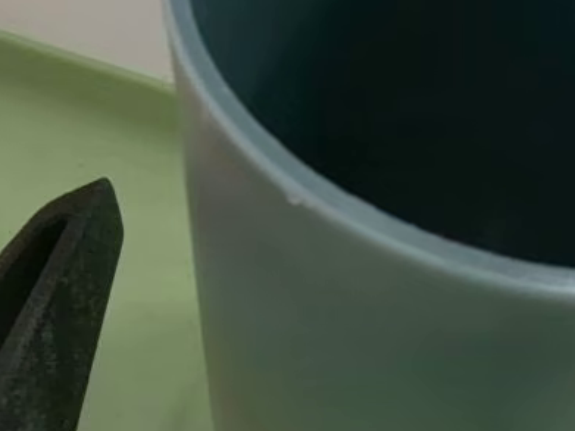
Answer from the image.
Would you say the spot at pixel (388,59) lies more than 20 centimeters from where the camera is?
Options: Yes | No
No
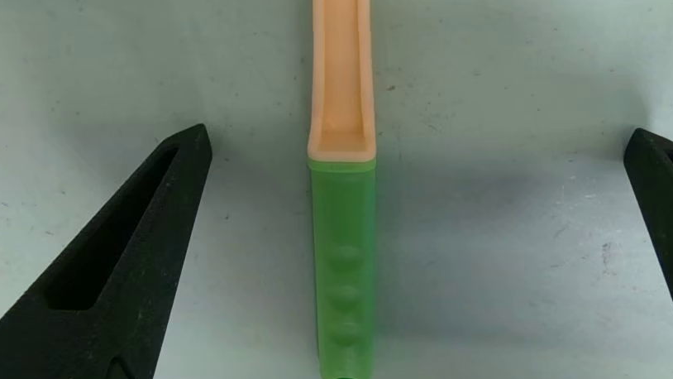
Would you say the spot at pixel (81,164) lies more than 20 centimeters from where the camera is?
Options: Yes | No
No
